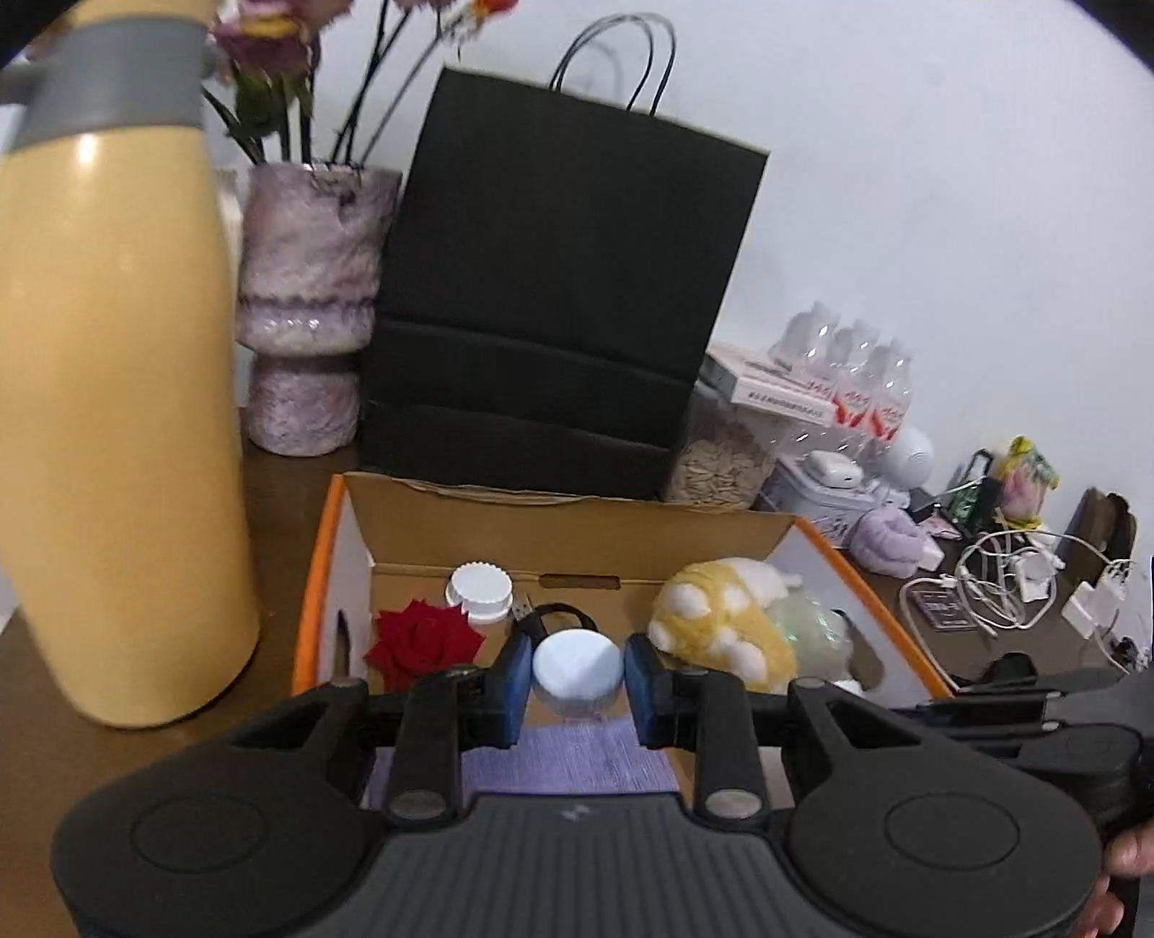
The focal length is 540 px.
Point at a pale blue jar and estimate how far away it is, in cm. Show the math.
Location: (578, 672)
Edge pixels: (577, 628), (577, 719)
Span in pixels = 719 − 628 = 91 px
True span ≈ 2.6 cm
Depth = focal length × true span / span in pixels = 540 × 2.6 / 91 = 15.4 cm
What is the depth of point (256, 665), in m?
0.232
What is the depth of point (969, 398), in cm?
57.7
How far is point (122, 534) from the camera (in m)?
0.139
